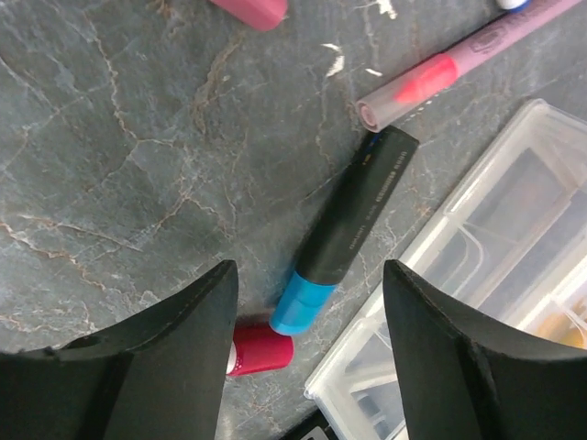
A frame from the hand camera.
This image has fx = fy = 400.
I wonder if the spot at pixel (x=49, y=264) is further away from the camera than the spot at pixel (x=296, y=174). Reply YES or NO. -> NO
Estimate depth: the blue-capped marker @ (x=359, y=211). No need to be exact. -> Approx. 16 cm
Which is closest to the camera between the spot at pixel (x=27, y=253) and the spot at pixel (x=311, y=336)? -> The spot at pixel (x=27, y=253)
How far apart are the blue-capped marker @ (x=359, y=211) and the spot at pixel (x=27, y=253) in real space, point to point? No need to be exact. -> Approx. 11 cm
